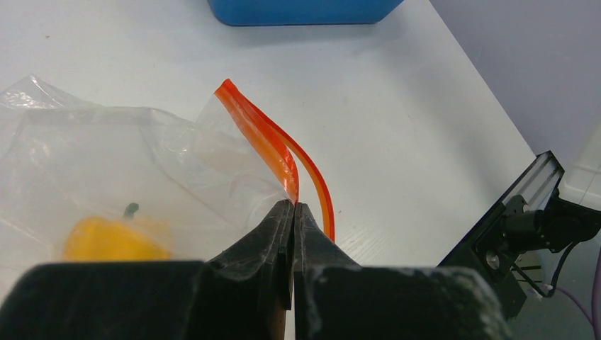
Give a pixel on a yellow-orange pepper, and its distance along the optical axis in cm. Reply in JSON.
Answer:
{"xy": [113, 240], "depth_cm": 27.9}

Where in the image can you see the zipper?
(266,138)

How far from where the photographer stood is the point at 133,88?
34.5 centimetres

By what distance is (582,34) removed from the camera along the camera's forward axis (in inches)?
22.21

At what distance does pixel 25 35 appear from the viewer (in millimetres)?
318

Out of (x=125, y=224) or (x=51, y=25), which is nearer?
(x=125, y=224)

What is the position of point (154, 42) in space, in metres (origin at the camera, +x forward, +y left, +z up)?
(0.376, 0.186, 0.162)

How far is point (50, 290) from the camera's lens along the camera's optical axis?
32 mm

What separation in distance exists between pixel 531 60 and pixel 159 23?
702mm

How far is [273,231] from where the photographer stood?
104 millimetres

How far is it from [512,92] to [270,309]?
0.800 metres

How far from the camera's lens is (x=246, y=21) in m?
0.434

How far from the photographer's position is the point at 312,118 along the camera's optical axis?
43.9 cm

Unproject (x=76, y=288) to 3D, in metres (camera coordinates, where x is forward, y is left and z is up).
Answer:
(0.032, 0.024, -0.012)

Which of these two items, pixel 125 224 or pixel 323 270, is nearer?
pixel 323 270

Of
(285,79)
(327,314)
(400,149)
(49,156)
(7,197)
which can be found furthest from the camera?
(400,149)

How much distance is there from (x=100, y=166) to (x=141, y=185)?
42 millimetres

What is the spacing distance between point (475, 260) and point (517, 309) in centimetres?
10.2

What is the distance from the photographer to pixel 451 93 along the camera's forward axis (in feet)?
2.011
